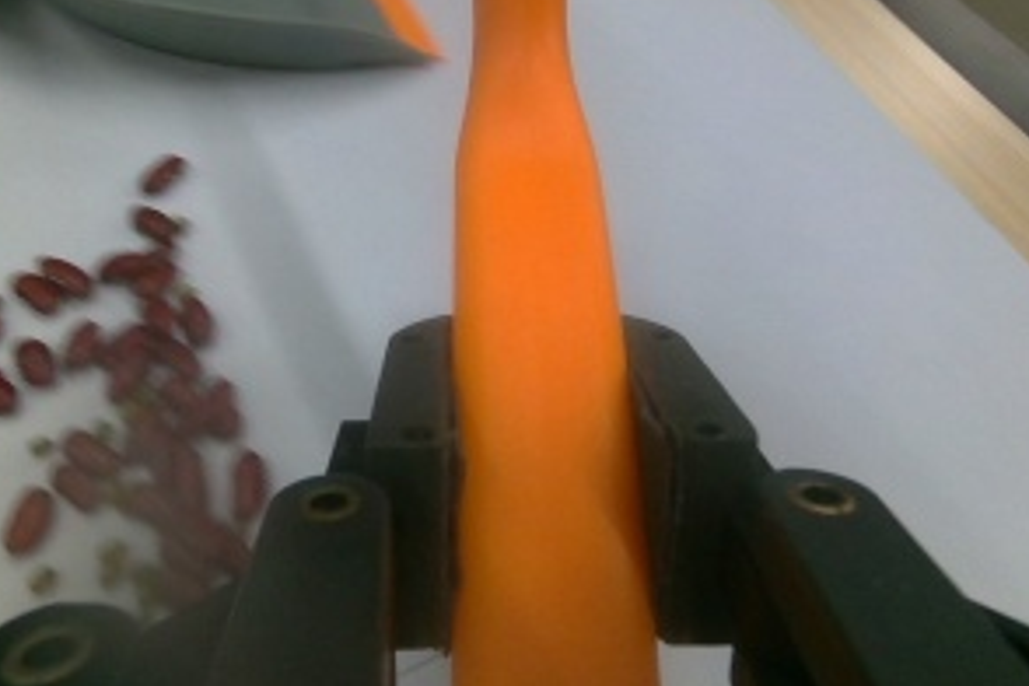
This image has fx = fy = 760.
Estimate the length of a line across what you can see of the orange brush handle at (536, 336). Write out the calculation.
Real size ≈ 1.9 cm
Opposite edges: (456, 340), (620, 333)
Apparent size = sqrt((620 - 456)^2 + (340 - 333)^2) = 164 px
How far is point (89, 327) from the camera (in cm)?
19.6
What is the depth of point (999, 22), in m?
1.179
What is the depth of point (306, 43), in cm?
25.4
